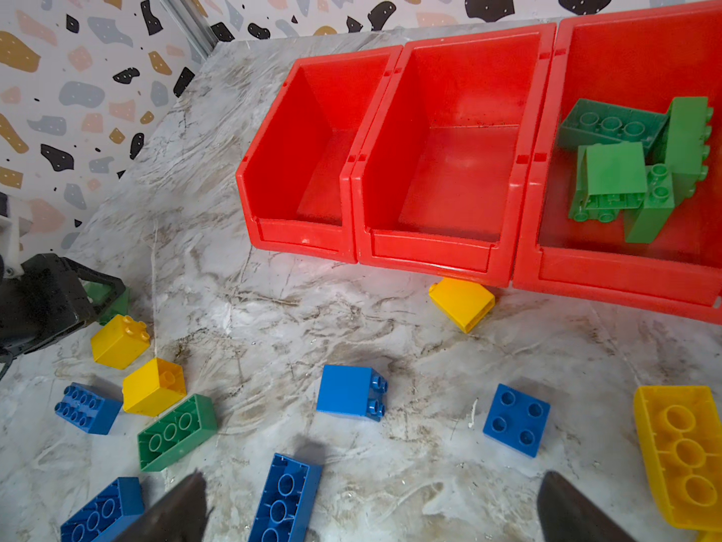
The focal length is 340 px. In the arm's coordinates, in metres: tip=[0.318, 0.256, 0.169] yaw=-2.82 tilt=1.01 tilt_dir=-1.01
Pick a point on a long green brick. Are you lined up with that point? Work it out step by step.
Long green brick: at (187, 426)
Spot straight below the gripper: (449, 493)
Error right in the picture ≈ -0.219 m
Error up in the picture ≈ 0.050 m
Picture right, in the arm's axes = (cos(yaw), sin(yaw)) = (cos(-2.82), sin(-2.82)) = (-0.949, -0.316)
Picture up, in the arm's axes = (-sin(yaw), cos(yaw)) = (0.316, -0.949)
Move = error right × picture right + error up × picture up = -0.219 × (-0.949, -0.316) + 0.050 × (0.316, -0.949) = (0.224, 0.022) m
Target = tip + move = (0.318, 0.256) + (0.224, 0.022) = (0.542, 0.278) m
Distance to move = √(0.224² + 0.022²) = 0.225 m
Lined up (within 0.02 m)? 0.225 ≥ 0.02, so no
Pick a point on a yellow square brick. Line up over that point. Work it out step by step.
Yellow square brick: at (120, 342)
Spot straight below the gripper: (449, 493)
Error right in the picture ≈ -0.316 m
Error up in the picture ≈ 0.130 m
Picture right, in the arm's axes = (cos(yaw), sin(yaw)) = (cos(-2.82), sin(-2.82)) = (-0.949, -0.316)
Picture up, in the arm's axes = (-sin(yaw), cos(yaw)) = (0.316, -0.949)
Move = error right × picture right + error up × picture up = -0.316 × (-0.949, -0.316) + 0.130 × (0.316, -0.949) = (0.341, -0.024) m
Target = tip + move = (0.318, 0.256) + (0.341, -0.024) = (0.659, 0.232) m
Distance to move = √(0.341² + (-0.024)²) = 0.342 m
Lined up before the move (within 0.02 m)? 0.342 ≥ 0.02, so no
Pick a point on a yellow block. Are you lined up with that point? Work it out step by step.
Yellow block: at (465, 300)
Spot straight below the gripper: (449, 493)
Error right in the picture ≈ 0.028 m
Error up in the picture ≈ 0.118 m
Picture right, in the arm's axes = (cos(yaw), sin(yaw)) = (cos(-2.82), sin(-2.82)) = (-0.949, -0.316)
Picture up, in the arm's axes = (-sin(yaw), cos(yaw)) = (0.316, -0.949)
Move = error right × picture right + error up × picture up = 0.028 × (-0.949, -0.316) + 0.118 × (0.316, -0.949) = (0.011, -0.121) m
Target = tip + move = (0.318, 0.256) + (0.011, -0.121) = (0.329, 0.135) m
Distance to move = √(0.011² + (-0.121)²) = 0.121 m
Lined up (within 0.02 m)? 0.121 ≥ 0.02, so no
